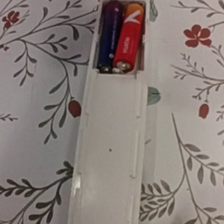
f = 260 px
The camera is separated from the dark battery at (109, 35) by 0.127 metres.
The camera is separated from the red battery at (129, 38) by 0.120 metres.
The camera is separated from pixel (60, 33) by 0.159 metres.
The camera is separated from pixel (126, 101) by 0.112 metres.
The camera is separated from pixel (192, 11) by 0.154 metres.
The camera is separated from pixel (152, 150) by 0.127 metres.
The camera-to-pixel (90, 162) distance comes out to 0.104 metres.
